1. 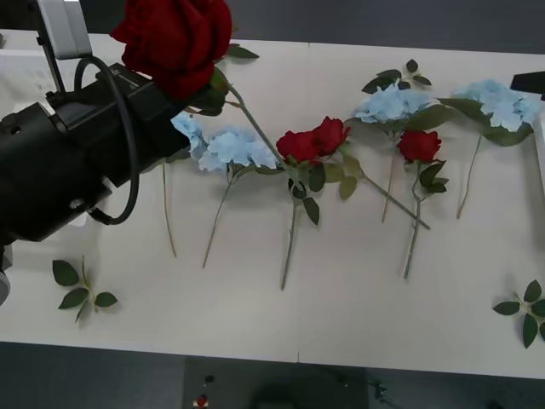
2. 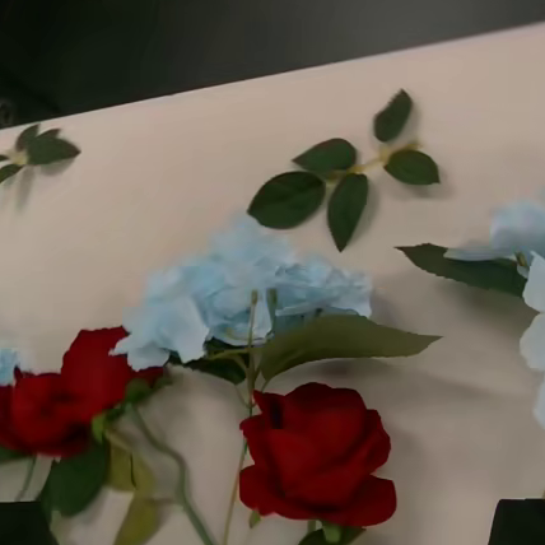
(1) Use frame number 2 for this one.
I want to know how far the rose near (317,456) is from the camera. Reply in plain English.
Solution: The camera is separated from the rose near (317,456) by 27.4cm.
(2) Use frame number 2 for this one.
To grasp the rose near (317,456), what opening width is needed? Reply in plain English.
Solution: To grasp the rose near (317,456), the gripper must open about 8.1cm.
